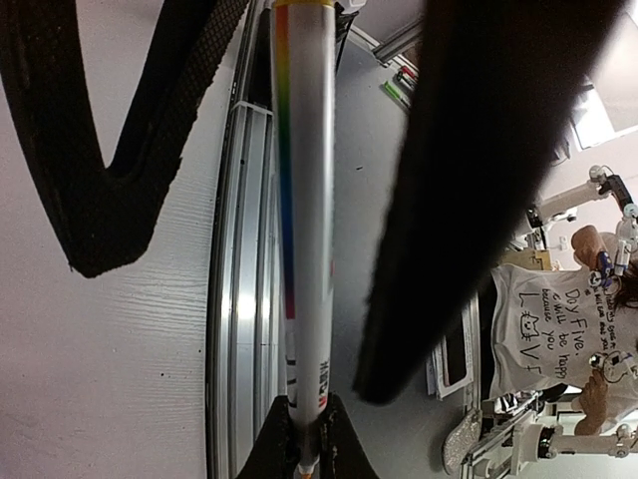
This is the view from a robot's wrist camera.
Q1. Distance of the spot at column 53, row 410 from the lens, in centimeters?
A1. 21.3

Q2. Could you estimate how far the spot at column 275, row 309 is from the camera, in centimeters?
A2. 37.2

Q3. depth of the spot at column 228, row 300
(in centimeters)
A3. 34.4

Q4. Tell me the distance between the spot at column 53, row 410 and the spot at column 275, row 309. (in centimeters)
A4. 25.8

